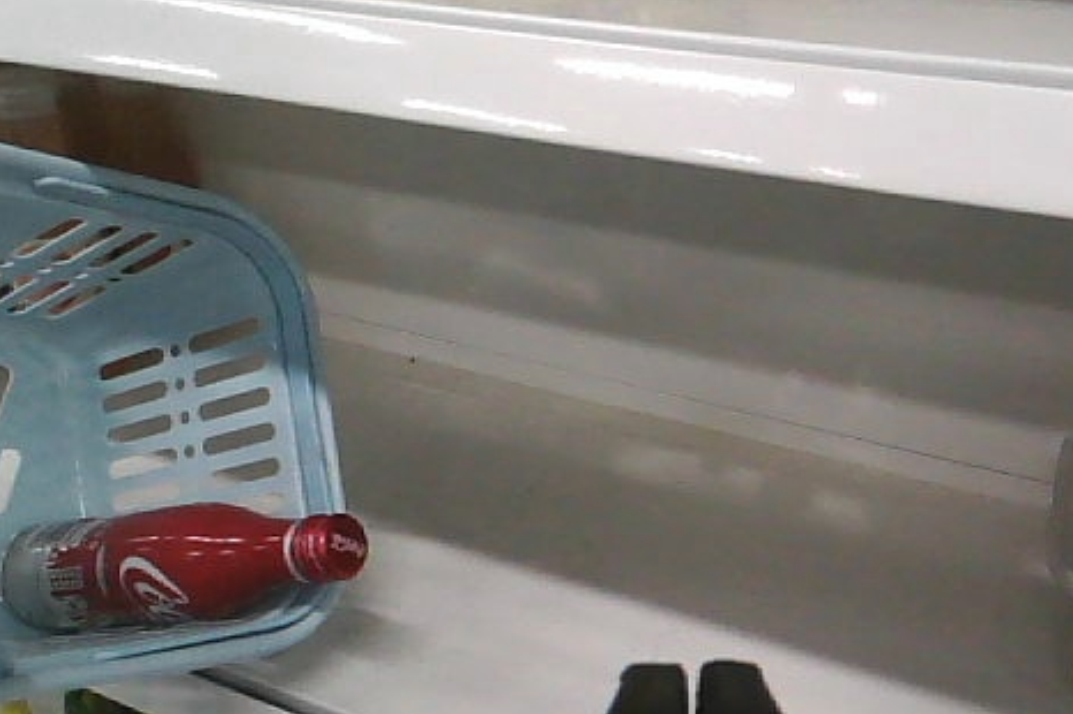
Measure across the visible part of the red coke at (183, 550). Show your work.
Real size ~ 5.1 cm
Edges: (179, 508), (190, 620)
Apparent size = sqrt((190 - 179)**2 + (620 - 508)**2) = 113 px
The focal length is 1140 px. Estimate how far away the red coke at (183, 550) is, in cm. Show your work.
Depth = focal length * real size / apparent size = 1140 * 5.1 / 113 = 51.5 cm
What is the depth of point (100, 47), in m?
0.396
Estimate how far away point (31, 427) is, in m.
0.587
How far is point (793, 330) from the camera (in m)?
0.709
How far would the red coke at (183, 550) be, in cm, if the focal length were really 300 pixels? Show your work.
Depth = focal length * real size / apparent size = 300 * 5.1 / 113 = 13.5 cm
